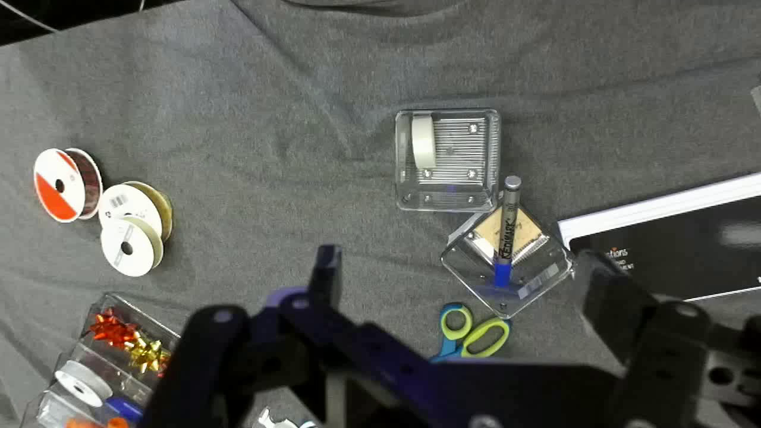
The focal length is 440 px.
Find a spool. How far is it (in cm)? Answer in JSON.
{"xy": [78, 378], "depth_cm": 65.0}
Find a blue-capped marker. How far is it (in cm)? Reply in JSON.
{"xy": [511, 195], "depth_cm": 41.1}
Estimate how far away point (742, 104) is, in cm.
43.5
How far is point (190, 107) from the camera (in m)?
0.553
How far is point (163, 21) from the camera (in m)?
0.527
